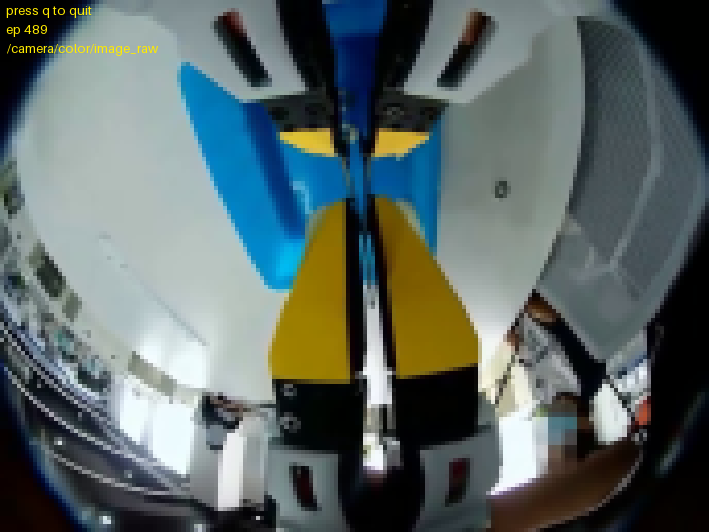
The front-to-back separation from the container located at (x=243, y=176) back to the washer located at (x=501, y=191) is thirty-one millimetres.
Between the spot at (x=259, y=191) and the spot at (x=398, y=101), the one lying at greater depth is the spot at (x=259, y=191).
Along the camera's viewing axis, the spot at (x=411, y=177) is one hundred fifty-five millimetres out.
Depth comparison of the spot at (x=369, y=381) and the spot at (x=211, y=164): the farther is the spot at (x=369, y=381).
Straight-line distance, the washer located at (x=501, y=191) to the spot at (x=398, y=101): one hundred fifty-one millimetres.
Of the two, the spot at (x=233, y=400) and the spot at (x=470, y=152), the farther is the spot at (x=233, y=400).
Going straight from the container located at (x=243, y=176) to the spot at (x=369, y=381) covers four hundred seventy-five millimetres.
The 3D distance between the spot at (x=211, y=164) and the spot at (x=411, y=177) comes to one hundred twenty-nine millimetres.
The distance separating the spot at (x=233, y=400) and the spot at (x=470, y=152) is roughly two thousand three hundred seventy millimetres.
